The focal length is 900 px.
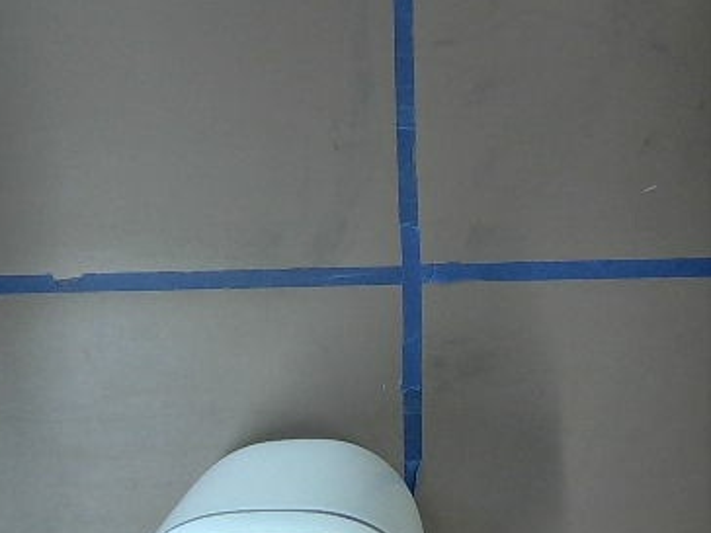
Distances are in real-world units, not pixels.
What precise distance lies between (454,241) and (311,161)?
8.4 cm

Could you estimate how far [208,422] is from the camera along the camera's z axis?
48.6 centimetres

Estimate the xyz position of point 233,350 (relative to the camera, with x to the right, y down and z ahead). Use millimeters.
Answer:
(-64, 44, 480)

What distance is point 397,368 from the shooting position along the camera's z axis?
0.476 meters

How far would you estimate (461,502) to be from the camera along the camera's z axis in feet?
1.585

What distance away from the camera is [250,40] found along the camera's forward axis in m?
0.459

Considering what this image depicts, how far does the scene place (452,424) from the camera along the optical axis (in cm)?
47.8

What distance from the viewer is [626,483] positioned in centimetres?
47.7

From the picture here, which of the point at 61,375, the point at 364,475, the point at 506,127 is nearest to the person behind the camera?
the point at 364,475

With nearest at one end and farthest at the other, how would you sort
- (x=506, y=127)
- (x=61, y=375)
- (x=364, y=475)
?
1. (x=364, y=475)
2. (x=506, y=127)
3. (x=61, y=375)

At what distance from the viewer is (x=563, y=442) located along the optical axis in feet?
1.562

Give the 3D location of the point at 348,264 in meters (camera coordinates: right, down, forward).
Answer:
(-0.003, -0.001, 0.471)

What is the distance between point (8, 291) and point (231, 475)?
162 millimetres

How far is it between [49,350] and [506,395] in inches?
9.57

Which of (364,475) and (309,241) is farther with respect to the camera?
(309,241)

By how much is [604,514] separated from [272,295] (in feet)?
0.695

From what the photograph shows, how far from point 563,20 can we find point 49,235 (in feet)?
0.940

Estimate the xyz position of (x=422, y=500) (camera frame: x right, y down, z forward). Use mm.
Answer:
(36, 125, 484)

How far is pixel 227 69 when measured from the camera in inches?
18.17

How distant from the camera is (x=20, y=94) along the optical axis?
46.8 centimetres

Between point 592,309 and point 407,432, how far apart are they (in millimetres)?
117

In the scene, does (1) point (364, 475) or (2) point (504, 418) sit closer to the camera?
(1) point (364, 475)
